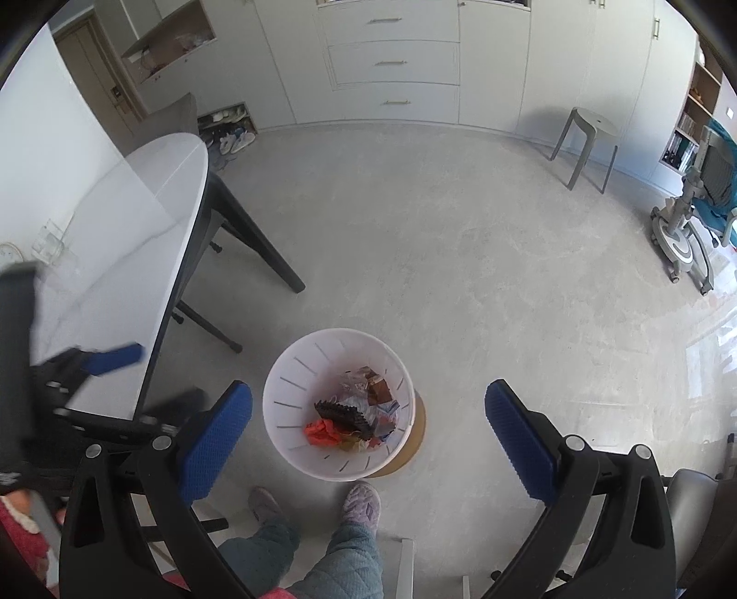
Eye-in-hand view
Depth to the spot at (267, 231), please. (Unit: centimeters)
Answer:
137.1 centimeters
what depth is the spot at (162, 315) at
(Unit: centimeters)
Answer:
28.3 centimeters
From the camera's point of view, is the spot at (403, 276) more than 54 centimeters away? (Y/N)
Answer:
Y
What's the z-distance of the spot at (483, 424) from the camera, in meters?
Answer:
0.834 meters
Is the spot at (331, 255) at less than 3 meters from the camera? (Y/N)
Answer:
Y
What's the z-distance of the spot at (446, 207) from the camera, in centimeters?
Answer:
127.0 centimeters
